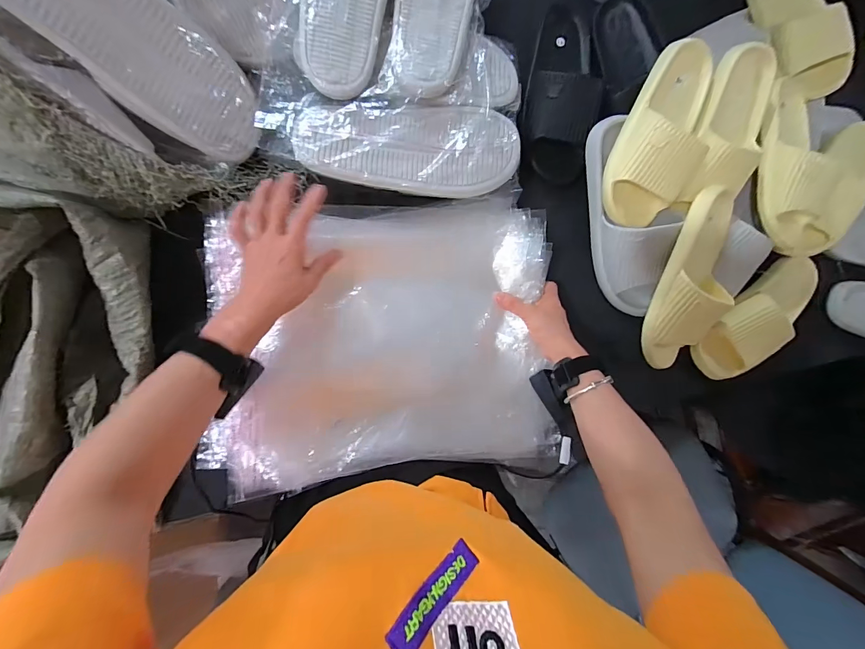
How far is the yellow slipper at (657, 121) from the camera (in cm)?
50.7
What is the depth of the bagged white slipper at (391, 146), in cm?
46.9
